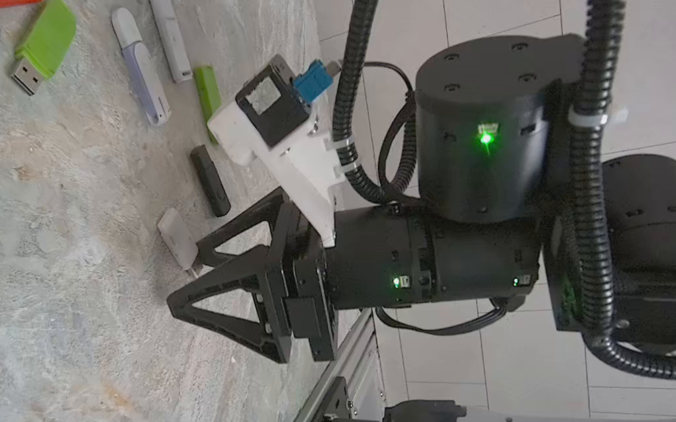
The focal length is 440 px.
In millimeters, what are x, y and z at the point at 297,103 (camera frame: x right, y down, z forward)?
(-23, -50, 232)

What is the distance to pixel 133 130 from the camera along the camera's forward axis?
25.8 cm

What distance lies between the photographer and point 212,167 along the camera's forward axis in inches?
12.76

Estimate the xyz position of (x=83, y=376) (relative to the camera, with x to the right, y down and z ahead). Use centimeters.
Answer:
(-12.7, 7.8, 19.8)

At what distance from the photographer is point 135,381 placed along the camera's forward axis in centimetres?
23.0

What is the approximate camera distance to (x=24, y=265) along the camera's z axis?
175 millimetres

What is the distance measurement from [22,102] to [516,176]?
23.3cm

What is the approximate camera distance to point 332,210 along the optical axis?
0.818 feet

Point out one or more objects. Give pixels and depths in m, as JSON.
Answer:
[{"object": "plain white drive", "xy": [171, 36], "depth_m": 0.297}, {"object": "white-and-lilac drive", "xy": [142, 69], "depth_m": 0.259}]

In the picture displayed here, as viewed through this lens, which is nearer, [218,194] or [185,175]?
[185,175]

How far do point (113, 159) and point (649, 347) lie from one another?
0.963ft

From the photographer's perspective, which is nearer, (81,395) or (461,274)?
(81,395)

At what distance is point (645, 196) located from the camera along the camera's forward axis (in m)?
0.253

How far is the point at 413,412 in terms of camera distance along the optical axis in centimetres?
44.0

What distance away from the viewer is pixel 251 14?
445 millimetres

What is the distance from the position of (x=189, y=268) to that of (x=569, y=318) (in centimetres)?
22.2

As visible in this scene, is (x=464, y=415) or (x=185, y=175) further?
(x=464, y=415)

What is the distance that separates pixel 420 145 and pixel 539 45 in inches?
2.53
